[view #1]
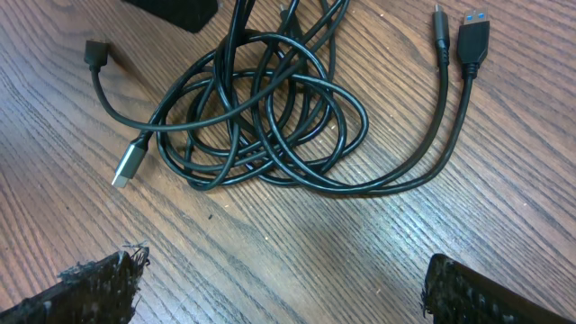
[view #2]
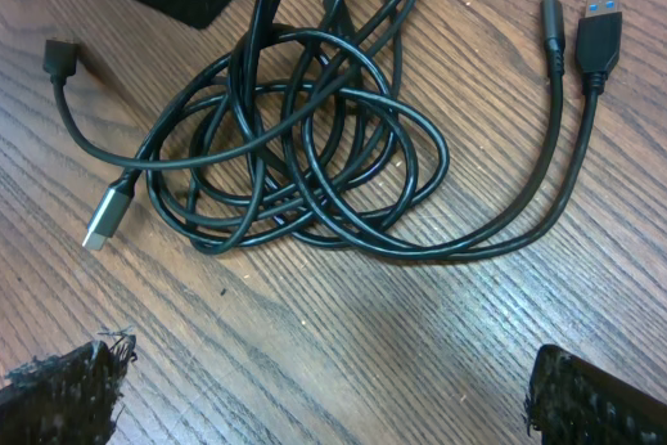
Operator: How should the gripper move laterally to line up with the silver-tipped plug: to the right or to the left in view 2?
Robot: left
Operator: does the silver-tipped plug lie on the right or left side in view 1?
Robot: left
